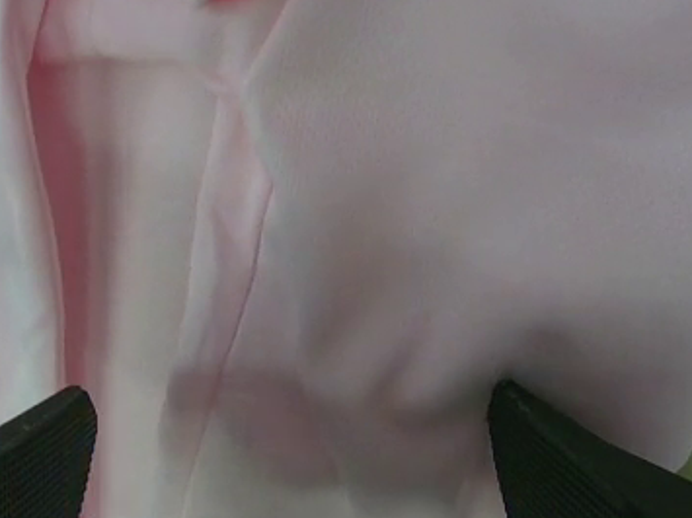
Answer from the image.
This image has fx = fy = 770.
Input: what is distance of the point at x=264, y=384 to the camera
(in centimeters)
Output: 15.9 cm
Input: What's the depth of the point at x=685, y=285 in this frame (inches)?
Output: 5.1 in
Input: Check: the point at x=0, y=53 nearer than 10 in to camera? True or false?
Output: true
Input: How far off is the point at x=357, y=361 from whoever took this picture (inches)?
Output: 5.9 in
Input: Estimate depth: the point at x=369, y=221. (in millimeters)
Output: 141 mm
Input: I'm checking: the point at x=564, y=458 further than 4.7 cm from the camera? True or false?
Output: true
